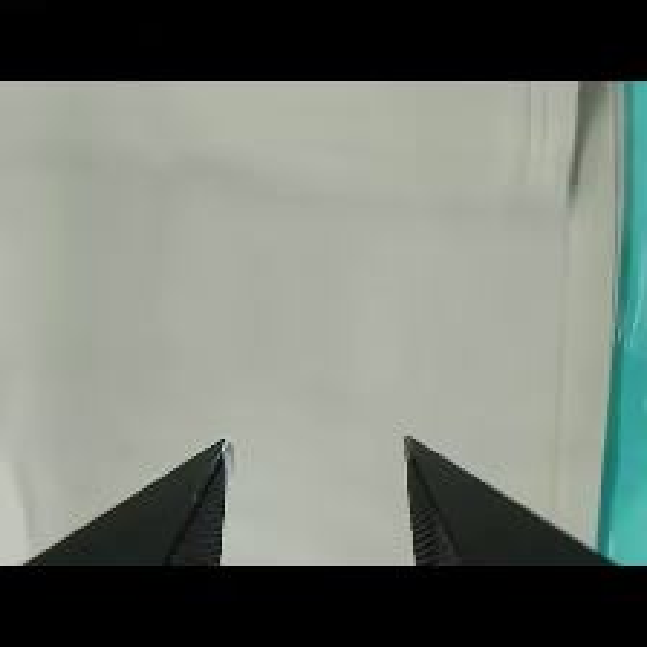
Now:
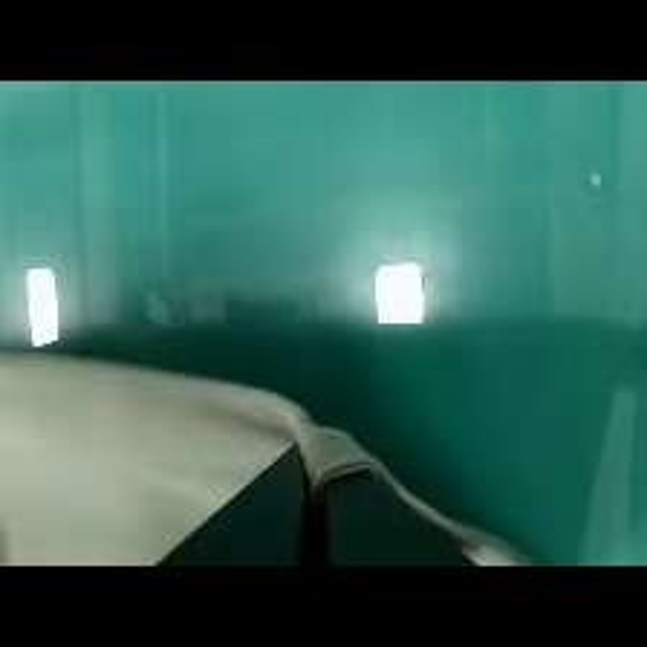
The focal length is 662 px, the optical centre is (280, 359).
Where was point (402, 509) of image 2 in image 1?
on the gripper
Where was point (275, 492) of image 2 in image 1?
on the gripper
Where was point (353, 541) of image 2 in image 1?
on the gripper
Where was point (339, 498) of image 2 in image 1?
on the gripper
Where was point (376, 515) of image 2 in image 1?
on the gripper
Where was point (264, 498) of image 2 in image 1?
on the gripper
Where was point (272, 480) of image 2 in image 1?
on the gripper
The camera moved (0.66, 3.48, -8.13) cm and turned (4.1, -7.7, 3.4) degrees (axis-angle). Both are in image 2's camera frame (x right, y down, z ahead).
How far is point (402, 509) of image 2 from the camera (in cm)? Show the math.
Match in image 1: it moves with the camera, so can't triangulate
Depth ≈ 12.4 cm
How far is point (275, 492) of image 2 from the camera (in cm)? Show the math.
Match in image 1: it moves with the camera, so can't triangulate
Depth ≈ 13.6 cm
